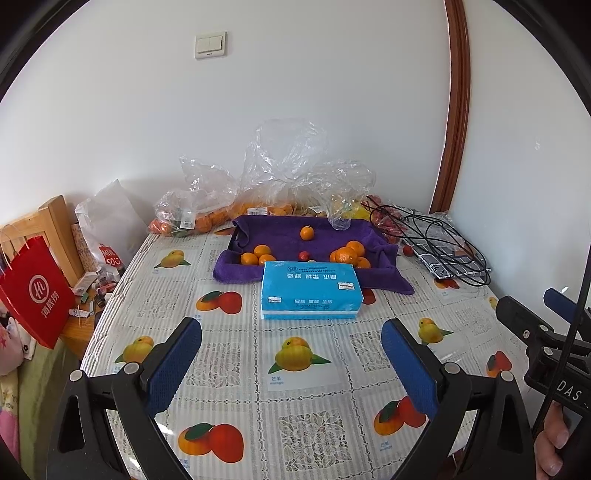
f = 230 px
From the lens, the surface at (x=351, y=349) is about 31.4 cm away.
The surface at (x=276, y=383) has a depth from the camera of 26.3 cm.
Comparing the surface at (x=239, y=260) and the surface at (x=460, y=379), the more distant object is the surface at (x=239, y=260).
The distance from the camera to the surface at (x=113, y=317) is 31.3 cm.
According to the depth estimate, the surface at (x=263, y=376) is 27.0 cm from the camera.
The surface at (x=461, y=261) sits 49.3 cm from the camera.
